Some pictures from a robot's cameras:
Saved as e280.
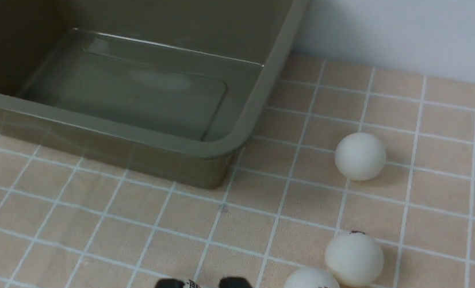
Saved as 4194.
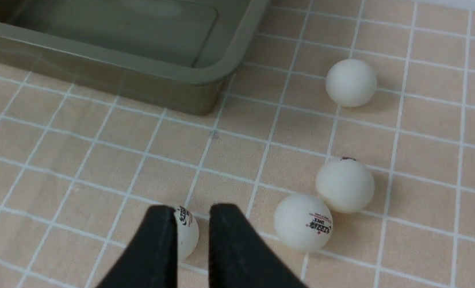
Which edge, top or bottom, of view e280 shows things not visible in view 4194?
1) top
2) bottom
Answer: 1) top
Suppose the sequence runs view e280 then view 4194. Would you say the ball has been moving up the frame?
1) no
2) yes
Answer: 2) yes
